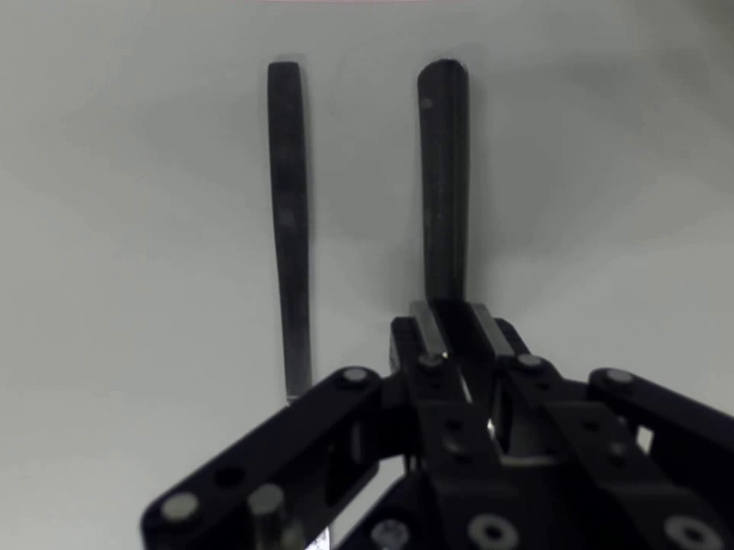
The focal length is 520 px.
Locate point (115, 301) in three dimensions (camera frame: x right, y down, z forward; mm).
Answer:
(-88, 9, 181)

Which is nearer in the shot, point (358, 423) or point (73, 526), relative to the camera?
point (358, 423)

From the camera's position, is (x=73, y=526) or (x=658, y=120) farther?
(x=73, y=526)

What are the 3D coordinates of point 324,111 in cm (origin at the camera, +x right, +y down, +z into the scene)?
(-1.4, -5.2, 16.5)

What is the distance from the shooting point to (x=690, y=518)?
0.075 m

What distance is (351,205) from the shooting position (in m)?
0.170

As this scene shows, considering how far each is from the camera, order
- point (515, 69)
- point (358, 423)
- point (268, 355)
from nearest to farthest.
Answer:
point (358, 423) < point (515, 69) < point (268, 355)

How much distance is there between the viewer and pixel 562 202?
16.7cm

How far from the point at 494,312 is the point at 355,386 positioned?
0.074 metres

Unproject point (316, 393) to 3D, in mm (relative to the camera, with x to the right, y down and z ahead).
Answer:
(-11, 26, 114)

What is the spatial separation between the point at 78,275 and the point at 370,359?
10.6 cm

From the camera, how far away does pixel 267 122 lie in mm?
167

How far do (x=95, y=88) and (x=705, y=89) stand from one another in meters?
0.189

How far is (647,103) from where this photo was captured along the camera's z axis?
161mm

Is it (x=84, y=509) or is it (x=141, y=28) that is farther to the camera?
(x=84, y=509)

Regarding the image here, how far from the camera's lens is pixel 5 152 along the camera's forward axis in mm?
173

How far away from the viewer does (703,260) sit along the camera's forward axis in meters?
0.168

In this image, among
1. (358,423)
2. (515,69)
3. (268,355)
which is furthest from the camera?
(268,355)

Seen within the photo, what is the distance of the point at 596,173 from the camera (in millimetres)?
165

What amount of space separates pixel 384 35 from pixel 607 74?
6.8cm

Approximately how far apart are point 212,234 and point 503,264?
9.7 centimetres

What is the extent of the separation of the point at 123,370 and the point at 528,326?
5.61 inches

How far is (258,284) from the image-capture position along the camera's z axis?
0.581 ft
